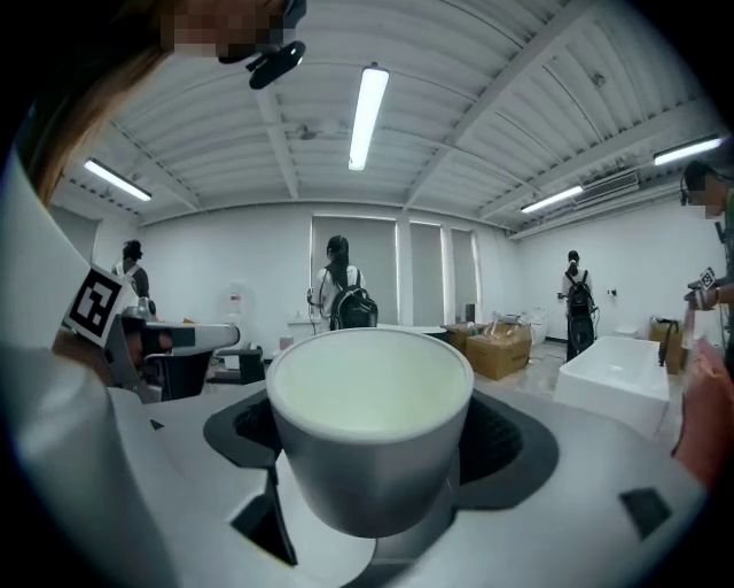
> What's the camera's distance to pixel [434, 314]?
Approximately 373.2 cm.
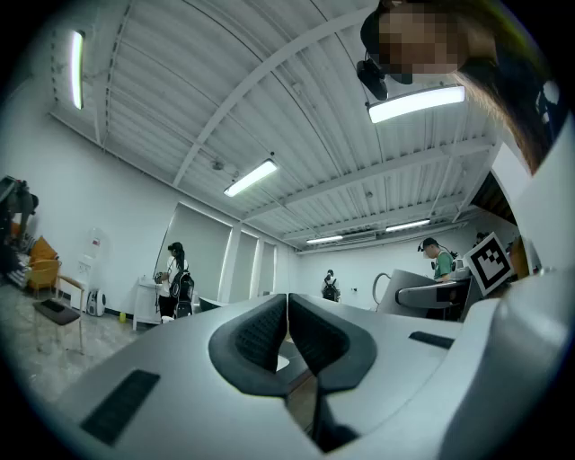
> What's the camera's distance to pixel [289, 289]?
Approximately 561.6 cm.
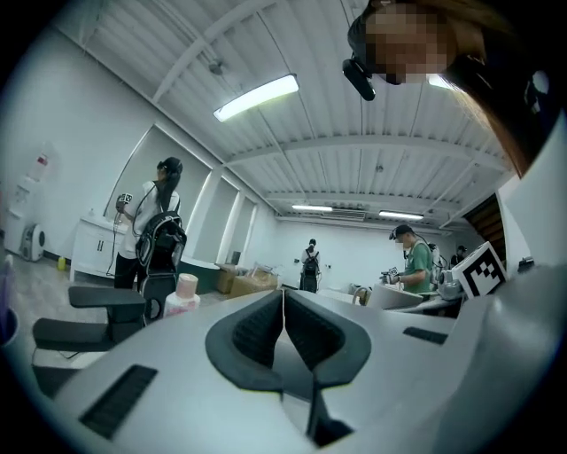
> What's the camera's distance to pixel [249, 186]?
Approximately 427.6 cm.
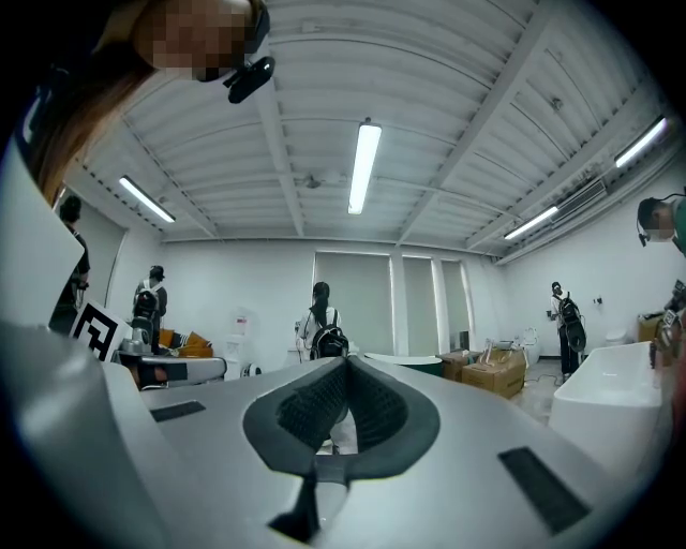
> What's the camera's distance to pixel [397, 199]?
Approximately 252.6 cm.
